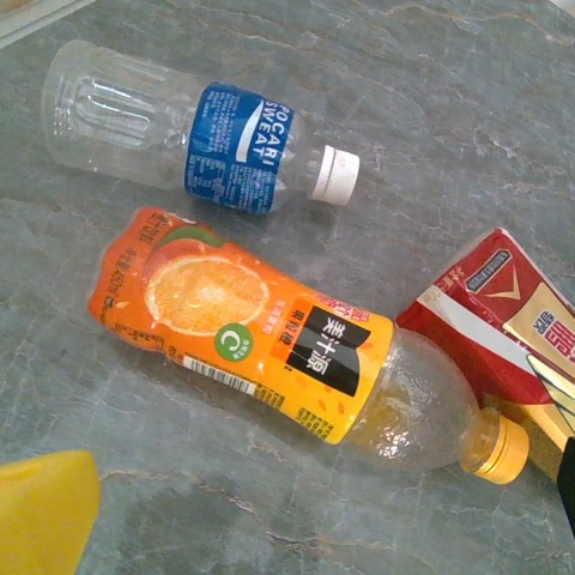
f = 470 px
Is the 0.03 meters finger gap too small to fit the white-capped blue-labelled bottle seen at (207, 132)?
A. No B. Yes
B.
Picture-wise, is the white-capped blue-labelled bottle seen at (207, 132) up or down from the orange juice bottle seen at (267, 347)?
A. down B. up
B.
